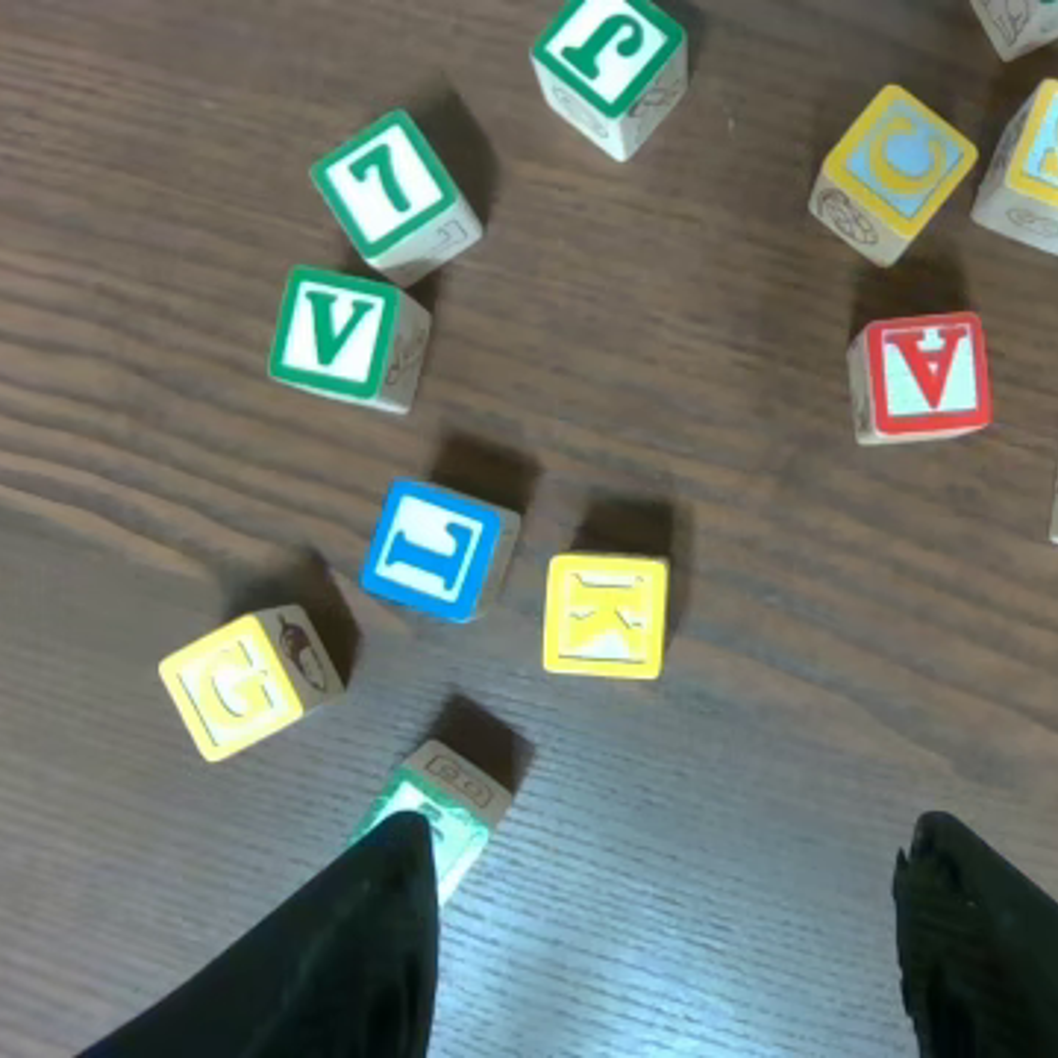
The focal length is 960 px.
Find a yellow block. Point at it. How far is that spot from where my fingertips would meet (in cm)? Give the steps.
Where the fingertips would meet: at (650, 868), depth ≈ 9.5 cm
Yellow block: at (603, 621), depth ≈ 24.3 cm
Forward = object depth − fingertip depth = 24.3 − 9.5 = 14.8 cm
Right of the fingertips ≈ -1.3 cm
Down from the fingertips ≈ -1.1 cm
Straight-line distance = √(forward² + right² + down²) = √(14.8² + (-1.3)² + (-1.1)²) = 14.9 cm
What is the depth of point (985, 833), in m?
0.270
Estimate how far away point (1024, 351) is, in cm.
26.9
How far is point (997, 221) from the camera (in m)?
0.262
